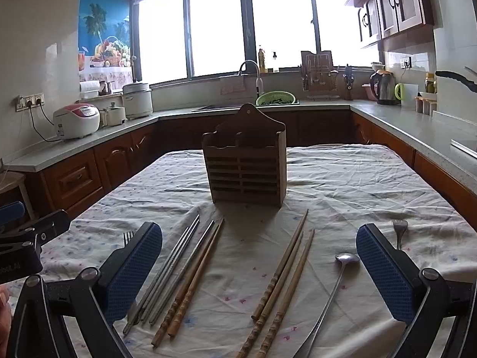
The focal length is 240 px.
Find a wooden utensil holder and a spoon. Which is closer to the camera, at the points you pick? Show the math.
Wooden utensil holder: pixel (246, 158), depth: about 41.9 cm
Spoon: pixel (323, 306), depth: about 20.8 cm
Depths: 20.8 < 41.9
Answer: spoon
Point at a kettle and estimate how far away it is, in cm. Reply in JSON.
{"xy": [386, 87], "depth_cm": 143.0}
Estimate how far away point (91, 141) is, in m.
1.051
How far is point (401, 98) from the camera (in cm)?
123.8
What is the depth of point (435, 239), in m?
0.267
